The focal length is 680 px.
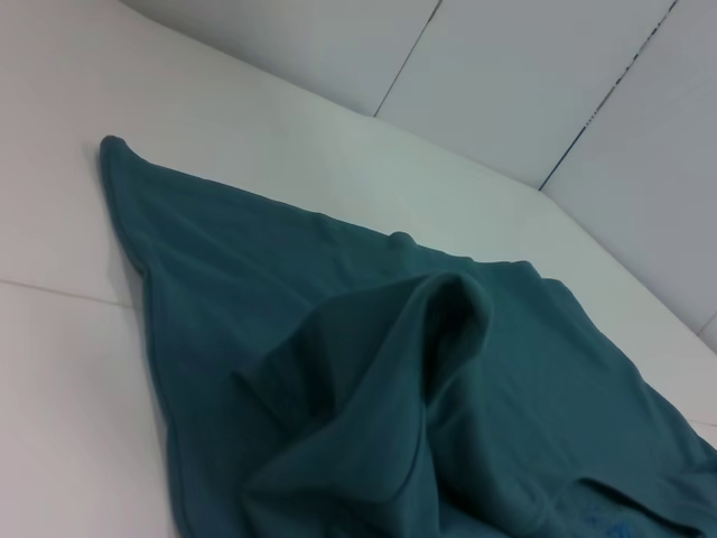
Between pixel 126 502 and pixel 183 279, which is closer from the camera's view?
pixel 126 502

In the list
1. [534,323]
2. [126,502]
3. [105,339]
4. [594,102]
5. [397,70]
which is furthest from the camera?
[594,102]

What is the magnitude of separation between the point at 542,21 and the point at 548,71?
0.271ft

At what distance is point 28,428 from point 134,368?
0.06 meters

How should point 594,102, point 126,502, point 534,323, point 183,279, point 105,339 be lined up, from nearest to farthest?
1. point 126,502
2. point 105,339
3. point 183,279
4. point 534,323
5. point 594,102

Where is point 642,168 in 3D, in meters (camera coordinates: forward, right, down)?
(1.074, 0.454, -0.164)

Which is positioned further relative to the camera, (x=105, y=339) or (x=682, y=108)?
(x=682, y=108)

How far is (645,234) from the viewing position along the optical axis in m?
1.05

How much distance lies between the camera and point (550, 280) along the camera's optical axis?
742mm

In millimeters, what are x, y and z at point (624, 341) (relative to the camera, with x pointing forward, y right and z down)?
(759, 302, 74)

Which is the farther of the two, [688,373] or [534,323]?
[688,373]

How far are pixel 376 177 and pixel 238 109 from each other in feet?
0.56

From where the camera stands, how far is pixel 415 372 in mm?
264

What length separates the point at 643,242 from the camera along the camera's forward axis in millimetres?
1054

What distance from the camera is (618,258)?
3.553 feet

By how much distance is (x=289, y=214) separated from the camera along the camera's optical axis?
556 mm

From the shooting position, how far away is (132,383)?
0.31 meters

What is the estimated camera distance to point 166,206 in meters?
0.46

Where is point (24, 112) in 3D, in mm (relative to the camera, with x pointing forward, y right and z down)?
(474, -225, -111)

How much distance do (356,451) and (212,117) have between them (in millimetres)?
473

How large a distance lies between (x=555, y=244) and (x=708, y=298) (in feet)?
0.74

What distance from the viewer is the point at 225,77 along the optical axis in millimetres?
794

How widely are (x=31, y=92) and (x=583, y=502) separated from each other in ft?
1.55
